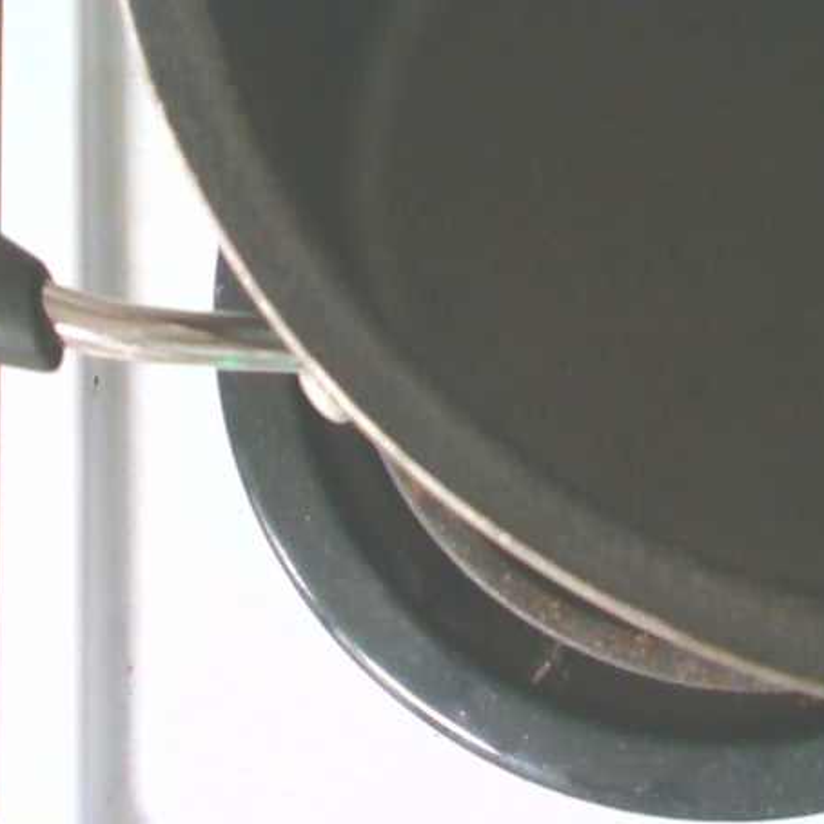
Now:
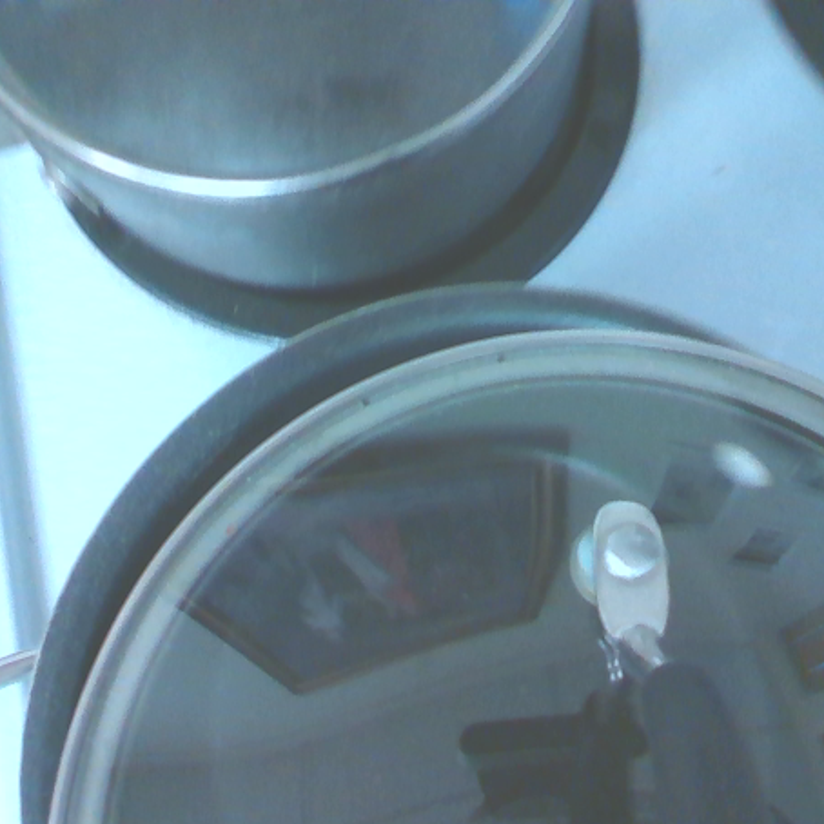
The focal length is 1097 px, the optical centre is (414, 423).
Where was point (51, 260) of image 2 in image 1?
out of view
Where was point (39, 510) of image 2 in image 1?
out of view
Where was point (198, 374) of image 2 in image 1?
out of view
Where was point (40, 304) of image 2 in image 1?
out of view
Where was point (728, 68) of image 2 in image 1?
out of view
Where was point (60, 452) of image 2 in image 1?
out of view
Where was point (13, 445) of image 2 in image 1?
out of view
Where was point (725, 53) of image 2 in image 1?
out of view
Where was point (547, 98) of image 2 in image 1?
out of view
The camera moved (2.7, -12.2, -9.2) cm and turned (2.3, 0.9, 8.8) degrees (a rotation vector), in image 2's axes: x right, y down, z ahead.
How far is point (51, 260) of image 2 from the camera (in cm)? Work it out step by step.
Match in image 1: out of view, so can't triangulate
Estimated depth ≈ 32.0 cm
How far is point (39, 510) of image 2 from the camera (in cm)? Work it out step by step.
Match in image 1: out of view, so can't triangulate
Estimated depth ≈ 31.2 cm
